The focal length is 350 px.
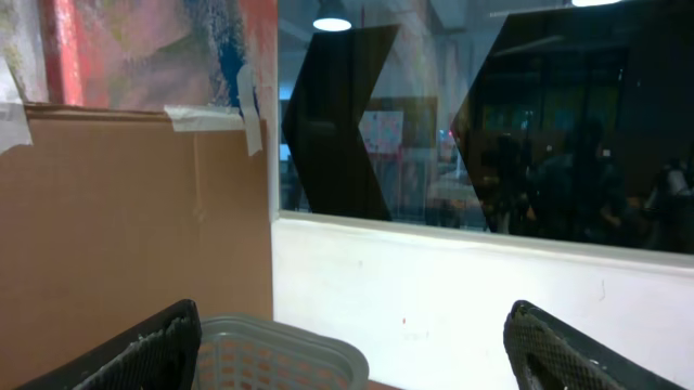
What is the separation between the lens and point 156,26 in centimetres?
56.2

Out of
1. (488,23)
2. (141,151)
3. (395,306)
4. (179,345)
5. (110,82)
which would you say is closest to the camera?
(179,345)

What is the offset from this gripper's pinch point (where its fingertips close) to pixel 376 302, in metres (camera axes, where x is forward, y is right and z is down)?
(0.705, 0.063, 0.212)

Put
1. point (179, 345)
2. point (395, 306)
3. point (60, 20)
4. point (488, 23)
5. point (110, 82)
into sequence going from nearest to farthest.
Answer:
1. point (179, 345)
2. point (60, 20)
3. point (110, 82)
4. point (488, 23)
5. point (395, 306)

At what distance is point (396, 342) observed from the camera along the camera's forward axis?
79.4 centimetres

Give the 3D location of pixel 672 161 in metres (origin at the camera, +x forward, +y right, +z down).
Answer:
(0.604, 0.560, -0.057)

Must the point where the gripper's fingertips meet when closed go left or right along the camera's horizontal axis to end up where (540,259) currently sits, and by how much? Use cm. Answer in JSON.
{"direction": "right", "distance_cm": 36.1}

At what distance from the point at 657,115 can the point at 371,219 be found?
0.57 meters

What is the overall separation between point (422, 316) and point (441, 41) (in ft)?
1.91

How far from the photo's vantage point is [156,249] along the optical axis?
1.910 feet

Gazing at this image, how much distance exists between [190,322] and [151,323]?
0.02 m

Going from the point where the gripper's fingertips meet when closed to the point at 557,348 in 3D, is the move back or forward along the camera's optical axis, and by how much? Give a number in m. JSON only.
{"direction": "back", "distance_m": 0.024}

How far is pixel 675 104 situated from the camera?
23.33 inches

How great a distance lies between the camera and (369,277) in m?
0.80

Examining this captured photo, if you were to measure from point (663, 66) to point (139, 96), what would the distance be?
0.86 m

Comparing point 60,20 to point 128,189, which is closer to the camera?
point 60,20

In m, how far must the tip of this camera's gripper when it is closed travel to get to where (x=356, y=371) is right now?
0.41

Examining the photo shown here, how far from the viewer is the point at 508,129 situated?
0.69 meters

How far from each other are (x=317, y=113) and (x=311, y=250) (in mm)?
330

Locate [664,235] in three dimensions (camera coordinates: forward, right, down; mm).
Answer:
(622, 562, 73)

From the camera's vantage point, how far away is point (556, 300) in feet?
2.15

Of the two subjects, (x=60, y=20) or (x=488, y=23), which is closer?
(x=60, y=20)

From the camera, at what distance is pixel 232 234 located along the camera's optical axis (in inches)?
29.40

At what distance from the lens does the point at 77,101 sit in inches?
18.44

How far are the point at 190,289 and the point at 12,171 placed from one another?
0.33 m

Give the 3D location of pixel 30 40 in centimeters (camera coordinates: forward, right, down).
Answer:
(42.3, -38.6, -18.7)

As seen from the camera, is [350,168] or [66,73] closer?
[66,73]
